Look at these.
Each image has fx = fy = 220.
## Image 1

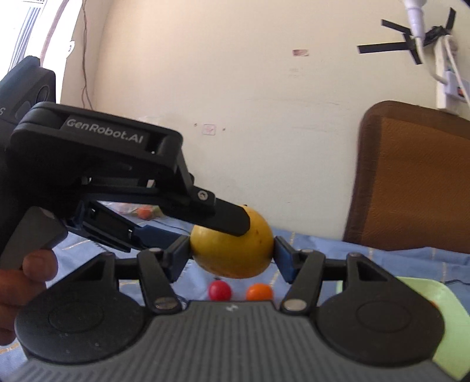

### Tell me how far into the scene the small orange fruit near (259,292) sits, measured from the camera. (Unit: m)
around 0.239 m

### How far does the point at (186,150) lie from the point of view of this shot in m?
around 0.532 m

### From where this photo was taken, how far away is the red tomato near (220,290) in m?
around 0.241 m

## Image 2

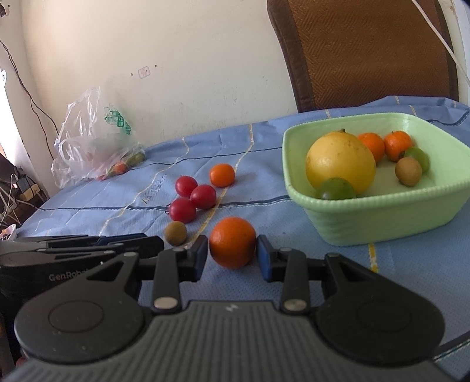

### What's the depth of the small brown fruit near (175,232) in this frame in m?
around 0.200 m

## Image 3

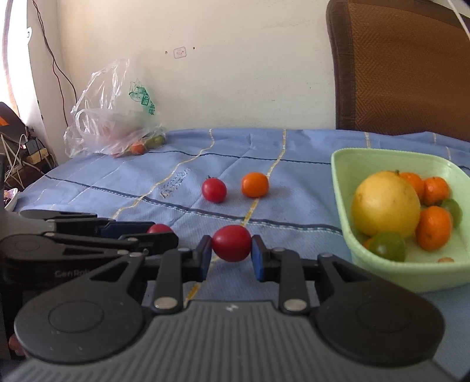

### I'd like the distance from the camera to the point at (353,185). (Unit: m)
around 0.228 m

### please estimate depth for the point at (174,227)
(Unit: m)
around 0.232 m

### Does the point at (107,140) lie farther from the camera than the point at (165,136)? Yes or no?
no

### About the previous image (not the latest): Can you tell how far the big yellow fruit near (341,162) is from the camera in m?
around 0.152 m

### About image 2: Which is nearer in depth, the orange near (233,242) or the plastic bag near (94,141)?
the orange

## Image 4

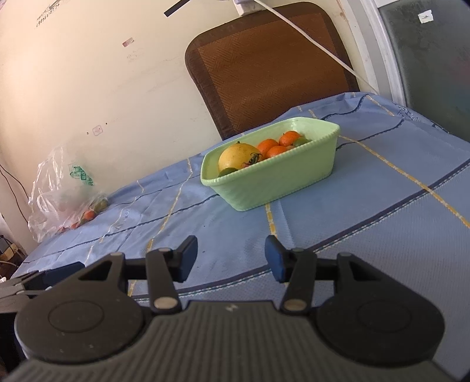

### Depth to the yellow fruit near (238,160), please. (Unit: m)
around 0.273 m

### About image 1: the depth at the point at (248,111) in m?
around 0.440 m

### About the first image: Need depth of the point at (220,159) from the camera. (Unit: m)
around 0.493 m

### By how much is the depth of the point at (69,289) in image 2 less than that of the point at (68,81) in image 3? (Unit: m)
0.556 m

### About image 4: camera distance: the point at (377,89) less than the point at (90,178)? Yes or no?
yes

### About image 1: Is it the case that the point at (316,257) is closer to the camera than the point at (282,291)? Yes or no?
yes

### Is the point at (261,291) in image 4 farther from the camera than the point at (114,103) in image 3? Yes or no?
no

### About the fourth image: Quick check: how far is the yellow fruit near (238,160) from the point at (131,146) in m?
around 0.416 m

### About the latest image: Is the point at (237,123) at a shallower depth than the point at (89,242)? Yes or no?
no

